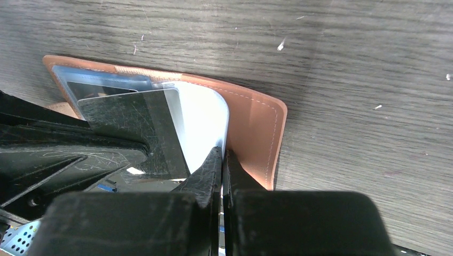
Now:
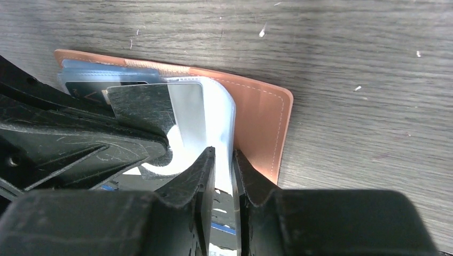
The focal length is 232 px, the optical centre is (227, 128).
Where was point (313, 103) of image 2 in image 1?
[329, 118]
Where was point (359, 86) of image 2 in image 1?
[380, 105]
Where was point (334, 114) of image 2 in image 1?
[350, 130]
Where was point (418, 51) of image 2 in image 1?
[448, 74]
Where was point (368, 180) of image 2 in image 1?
[378, 193]
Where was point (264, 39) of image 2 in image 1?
[282, 52]
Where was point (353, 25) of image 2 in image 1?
[381, 44]
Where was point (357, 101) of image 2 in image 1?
[375, 119]
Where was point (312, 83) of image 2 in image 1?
[330, 99]
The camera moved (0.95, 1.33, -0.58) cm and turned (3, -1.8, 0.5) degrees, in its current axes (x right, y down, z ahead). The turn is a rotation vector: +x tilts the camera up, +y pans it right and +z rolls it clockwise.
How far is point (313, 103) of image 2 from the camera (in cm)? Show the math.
Same point in image 1: (329, 118)
Lens distortion: small
Without the rotation = (329, 118) rotated by (-3, 1.8, -0.5) degrees = (338, 129)
Shift in y = 129 - 103 = 26 px
Pixels from centre = 129 - 128 = 1 px
Depth = (focal length * move down - pixels from centre * move ahead) / shift = (232 * 1.33 - 1 * (-0.58)) / 26 = (308.56 - (-0.58)) / 26 = 309.14 / 26 = 11.9 cm
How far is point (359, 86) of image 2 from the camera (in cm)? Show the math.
Same point in image 1: (380, 105)
Lens distortion: small
Without the rotation = (380, 105) rotated by (-3, 1.8, -0.5) degrees = (390, 115)
Shift in x = 390 - 359 = 31 px
Pixels from centre = 390 - 227 = 163 px
Depth = (focal length * move right - pixels from centre * move ahead) / shift = (232 * 0.95 - 163 * (-0.58)) / 31 = (220.4 - (-94.54)) / 31 = 314.94 / 31 = 10.2 cm
